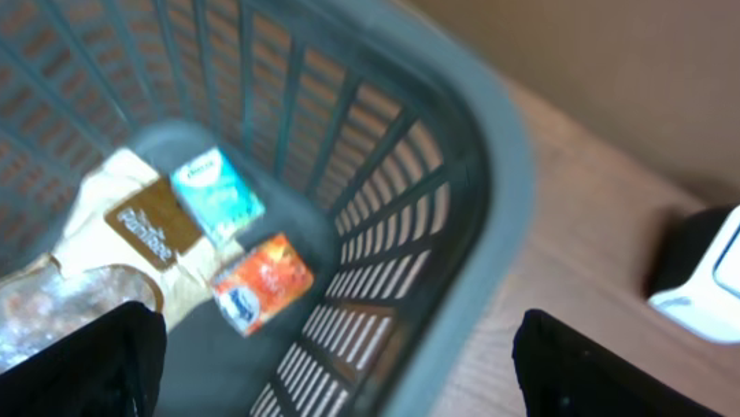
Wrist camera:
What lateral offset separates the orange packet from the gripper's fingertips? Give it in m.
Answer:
Best guess: 0.056 meters to the left.
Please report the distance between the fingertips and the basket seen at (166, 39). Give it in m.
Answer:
0.278 meters.
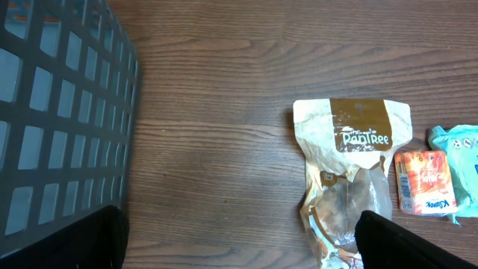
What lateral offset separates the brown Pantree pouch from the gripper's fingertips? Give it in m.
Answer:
Best guess: 0.128 meters to the right.
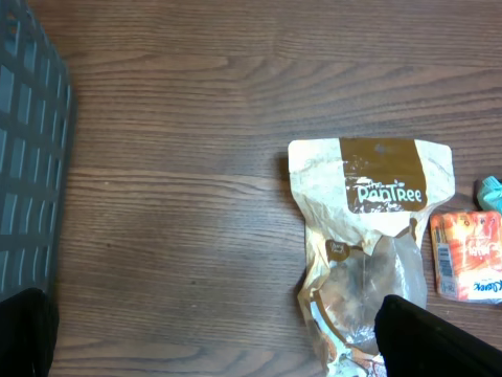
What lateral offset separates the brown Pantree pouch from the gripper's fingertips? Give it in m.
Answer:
Best guess: 0.128 meters to the right.
